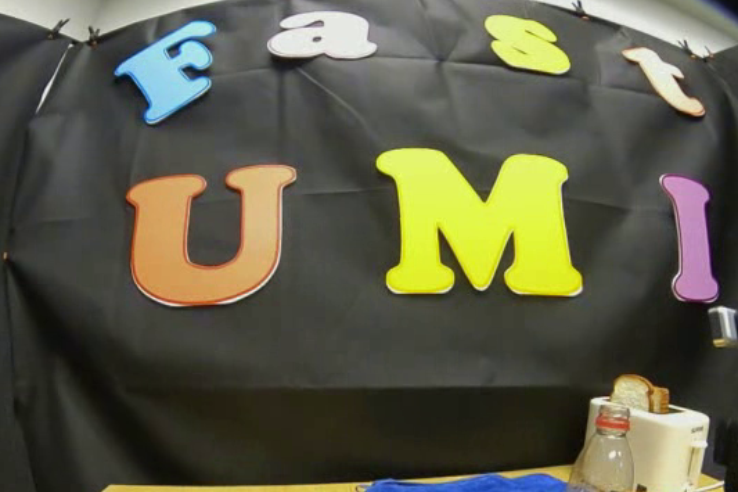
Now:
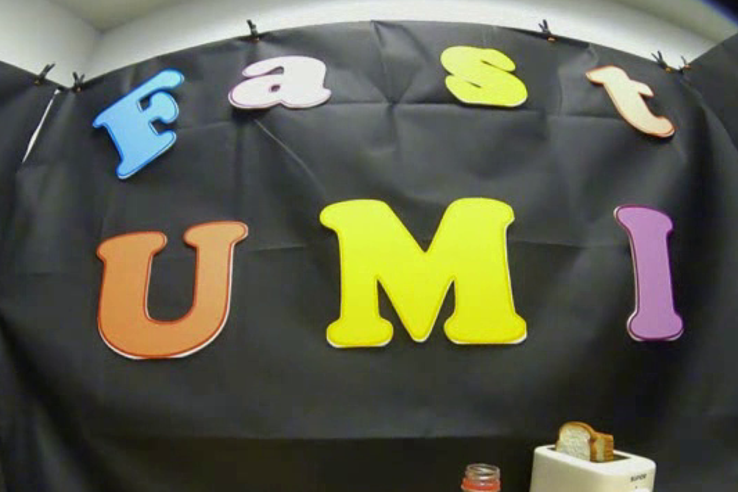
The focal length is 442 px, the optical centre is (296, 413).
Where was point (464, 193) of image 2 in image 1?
[519, 149]
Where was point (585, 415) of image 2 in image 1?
[637, 368]
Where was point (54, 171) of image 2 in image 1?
[72, 120]
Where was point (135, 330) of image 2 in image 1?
[174, 276]
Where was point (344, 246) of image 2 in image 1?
[402, 191]
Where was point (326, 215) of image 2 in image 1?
[382, 161]
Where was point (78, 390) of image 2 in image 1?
[110, 343]
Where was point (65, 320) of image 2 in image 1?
[92, 269]
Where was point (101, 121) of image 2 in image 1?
[124, 69]
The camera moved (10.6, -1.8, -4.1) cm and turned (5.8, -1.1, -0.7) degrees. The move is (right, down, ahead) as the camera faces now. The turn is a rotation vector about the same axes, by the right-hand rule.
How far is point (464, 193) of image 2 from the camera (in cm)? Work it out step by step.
Same point in image 1: (519, 149)
Lens distortion: too large to triangulate
Depth ≈ 65.7 cm
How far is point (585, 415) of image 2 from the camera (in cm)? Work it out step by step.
Same point in image 1: (637, 368)
Lens distortion: too large to triangulate
Depth ≈ 64.2 cm
